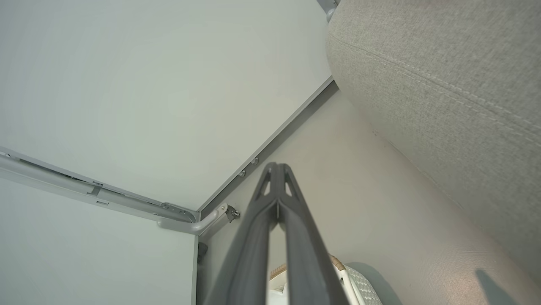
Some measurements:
the spot at <412, 136> depth estimate (inches):
9.9
camera range gap the spot at <47, 196> over the spot at <334, 17> (inches):
11.2
distant one of the spot at <460, 112>, the spot at <415, 236>:
spot at <415, 236>
the spot at <102, 107> distance from lens (inches):
25.9
the spot at <217, 253> observed depth (inches):
37.2
the spot at <102, 107> to the spot at <217, 253> straight line (inches):
28.2
d(the spot at <460, 112>, the spot at <47, 196>) (inches):
40.5
